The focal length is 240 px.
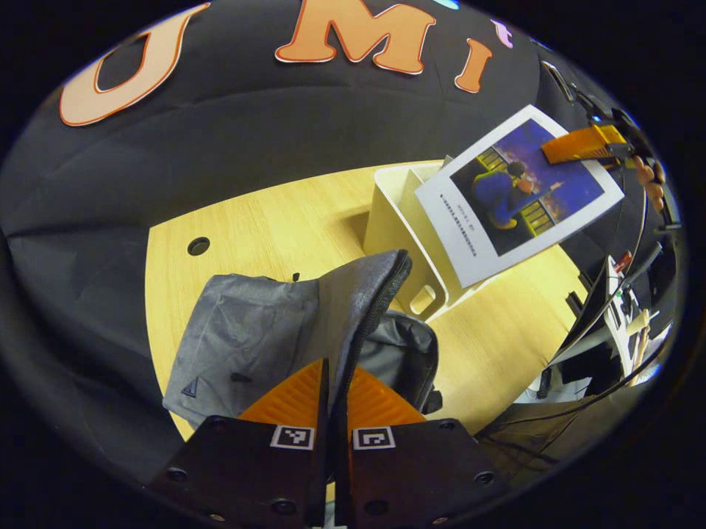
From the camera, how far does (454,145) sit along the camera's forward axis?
739 millimetres

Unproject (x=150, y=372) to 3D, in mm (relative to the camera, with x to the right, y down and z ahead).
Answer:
(-407, 254, 294)

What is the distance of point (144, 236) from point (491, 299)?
0.910 meters

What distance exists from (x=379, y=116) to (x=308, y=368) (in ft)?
2.109

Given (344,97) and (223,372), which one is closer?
(223,372)

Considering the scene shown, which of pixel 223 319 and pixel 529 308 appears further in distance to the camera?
pixel 529 308

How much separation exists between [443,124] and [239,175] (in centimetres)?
65.7

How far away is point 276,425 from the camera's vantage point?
0.061m

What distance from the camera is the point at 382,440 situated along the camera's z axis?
57 mm

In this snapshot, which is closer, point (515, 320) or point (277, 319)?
point (277, 319)

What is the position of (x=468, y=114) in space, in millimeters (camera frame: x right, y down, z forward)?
(430, -600, 597)

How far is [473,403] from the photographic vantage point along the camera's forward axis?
0.323 m

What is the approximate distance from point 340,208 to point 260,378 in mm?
456

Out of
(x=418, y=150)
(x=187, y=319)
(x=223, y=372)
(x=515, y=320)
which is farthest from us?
(x=418, y=150)

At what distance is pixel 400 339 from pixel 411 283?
9.9cm

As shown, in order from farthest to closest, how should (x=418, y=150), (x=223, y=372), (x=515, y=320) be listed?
1. (x=418, y=150)
2. (x=515, y=320)
3. (x=223, y=372)

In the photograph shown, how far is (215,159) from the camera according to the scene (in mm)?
408

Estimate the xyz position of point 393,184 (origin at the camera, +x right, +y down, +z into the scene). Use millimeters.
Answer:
(74, -161, 390)

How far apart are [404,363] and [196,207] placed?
2.022 feet

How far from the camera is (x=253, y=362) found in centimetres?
29.2

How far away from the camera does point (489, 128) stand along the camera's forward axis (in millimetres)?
704

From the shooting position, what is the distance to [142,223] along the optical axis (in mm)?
424

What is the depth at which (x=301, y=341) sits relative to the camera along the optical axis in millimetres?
315
